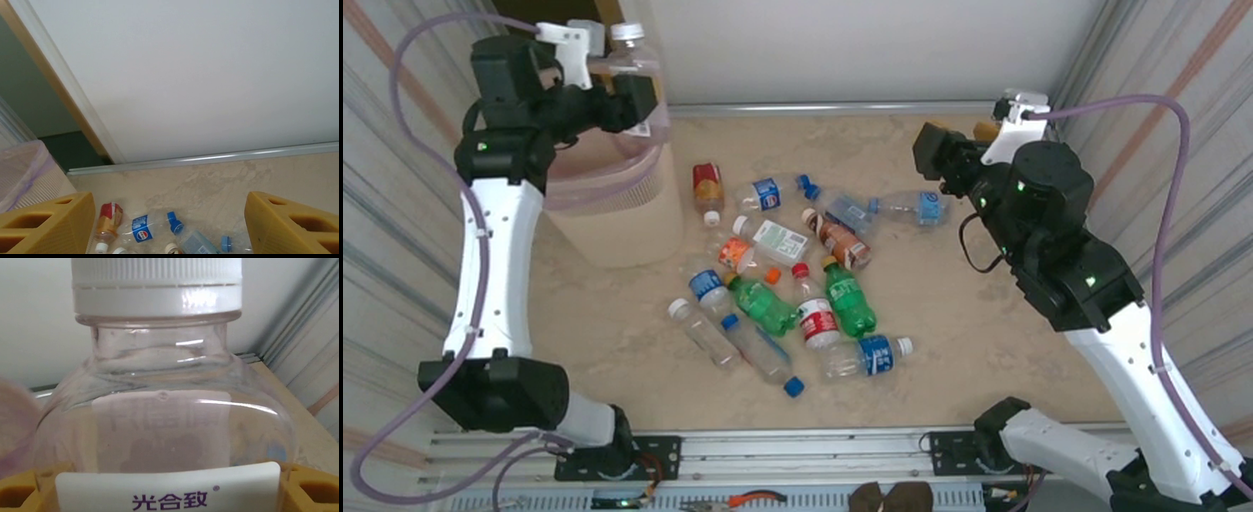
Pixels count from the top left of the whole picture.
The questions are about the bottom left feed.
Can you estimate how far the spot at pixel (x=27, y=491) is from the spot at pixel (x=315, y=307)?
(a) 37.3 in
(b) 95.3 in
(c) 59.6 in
a
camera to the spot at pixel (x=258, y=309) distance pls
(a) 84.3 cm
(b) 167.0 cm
a
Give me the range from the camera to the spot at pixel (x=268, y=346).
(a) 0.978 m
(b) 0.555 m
a
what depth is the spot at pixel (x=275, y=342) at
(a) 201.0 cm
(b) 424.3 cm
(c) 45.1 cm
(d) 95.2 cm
d
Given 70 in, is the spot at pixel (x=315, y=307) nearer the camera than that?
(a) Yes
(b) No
a
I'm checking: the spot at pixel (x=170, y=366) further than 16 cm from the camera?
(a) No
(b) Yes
a
